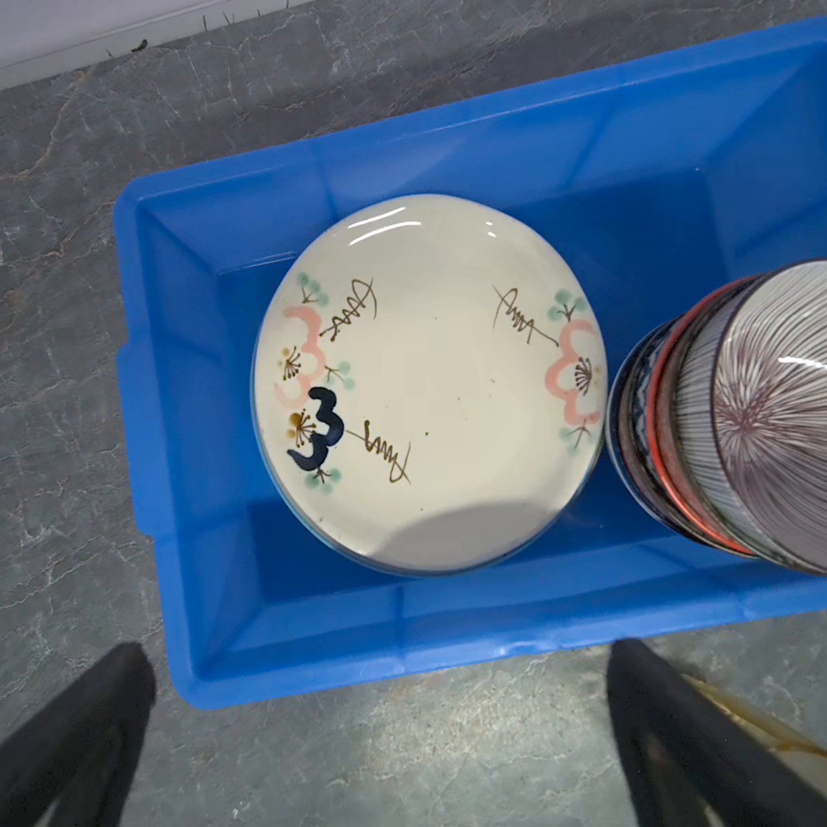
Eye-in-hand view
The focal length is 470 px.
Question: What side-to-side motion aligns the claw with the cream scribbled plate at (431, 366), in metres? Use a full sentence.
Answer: The horizontal offset in the image from the tool tip to the cream scribbled plate at (431, 366) is 0.041 m to the right.

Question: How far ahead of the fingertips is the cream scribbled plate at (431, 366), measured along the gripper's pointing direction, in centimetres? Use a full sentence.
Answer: Only counting the approach direction, the cream scribbled plate at (431, 366) is forward of the fingertip plane by 20.0 cm.

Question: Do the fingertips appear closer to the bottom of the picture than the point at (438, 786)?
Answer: No.

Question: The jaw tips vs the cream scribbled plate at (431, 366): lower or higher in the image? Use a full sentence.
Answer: The jaw tips are lower in the image.

